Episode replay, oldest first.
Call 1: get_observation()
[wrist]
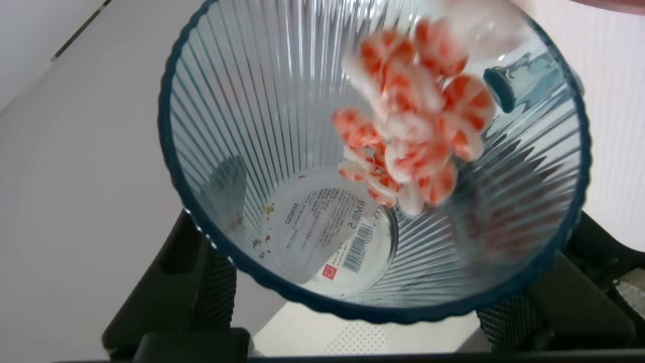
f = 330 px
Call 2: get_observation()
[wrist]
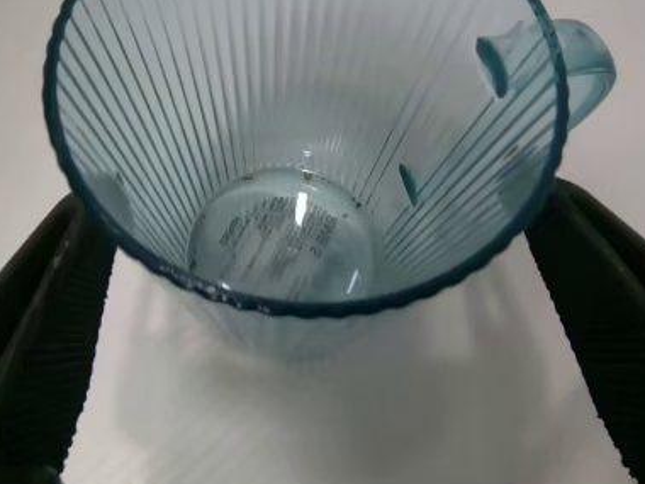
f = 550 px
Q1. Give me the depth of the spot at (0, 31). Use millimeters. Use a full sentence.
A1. Along the camera's viewing axis, the spot at (0, 31) is 209mm out.

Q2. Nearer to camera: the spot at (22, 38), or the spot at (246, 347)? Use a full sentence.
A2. In this photo, of the spot at (22, 38) and the spot at (246, 347), the one closer to the camera is the spot at (246, 347).

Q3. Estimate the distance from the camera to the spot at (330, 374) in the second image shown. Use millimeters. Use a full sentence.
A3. The spot at (330, 374) in the second image shown sits 181mm from the camera.

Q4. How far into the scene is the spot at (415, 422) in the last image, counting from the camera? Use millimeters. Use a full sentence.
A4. Along the camera's viewing axis, the spot at (415, 422) in the last image is 180mm out.

